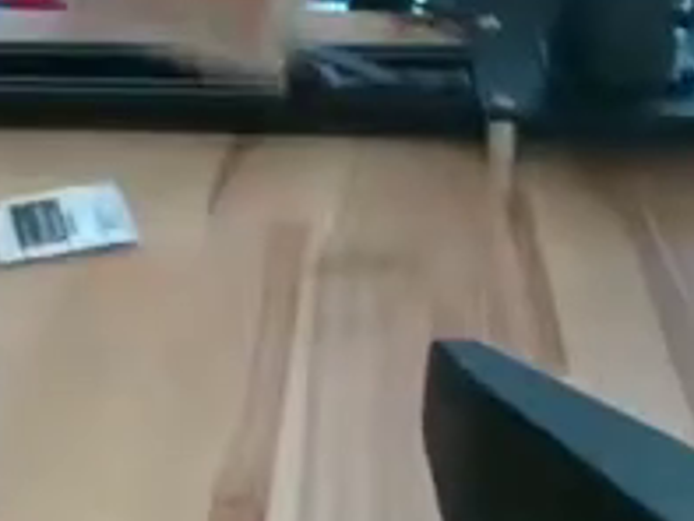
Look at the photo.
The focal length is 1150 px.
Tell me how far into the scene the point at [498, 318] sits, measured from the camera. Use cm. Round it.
41 centimeters.
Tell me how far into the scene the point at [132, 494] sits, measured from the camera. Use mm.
322 millimeters.
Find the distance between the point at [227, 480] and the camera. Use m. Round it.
0.33 meters.
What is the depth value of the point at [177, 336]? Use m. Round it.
0.39 meters.
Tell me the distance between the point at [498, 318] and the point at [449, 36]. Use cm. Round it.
24 centimeters.
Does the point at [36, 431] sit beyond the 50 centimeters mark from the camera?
Nope.
